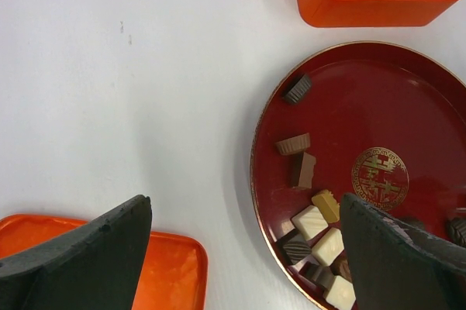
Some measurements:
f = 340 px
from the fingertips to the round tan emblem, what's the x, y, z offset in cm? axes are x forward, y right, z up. [21.5, 14.4, 0.3]
